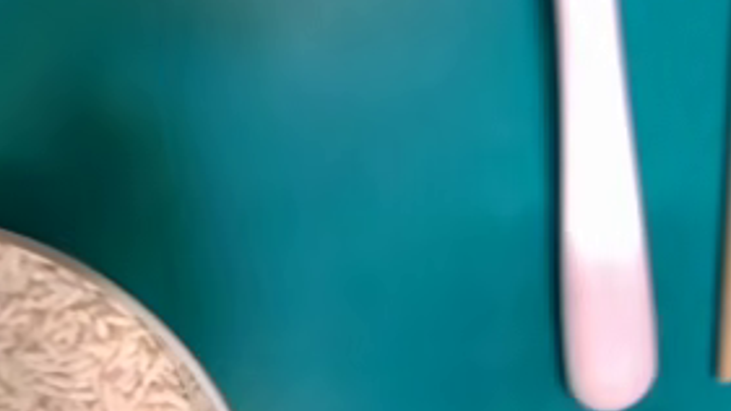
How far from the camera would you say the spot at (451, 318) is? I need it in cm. about 19.2 cm
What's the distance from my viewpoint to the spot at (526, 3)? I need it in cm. about 18.3 cm
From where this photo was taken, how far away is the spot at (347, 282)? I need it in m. about 0.185 m
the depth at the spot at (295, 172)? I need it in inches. about 7.0 in
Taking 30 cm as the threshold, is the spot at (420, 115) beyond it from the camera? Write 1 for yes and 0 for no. 0
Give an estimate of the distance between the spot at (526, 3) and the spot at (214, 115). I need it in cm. about 6.9 cm
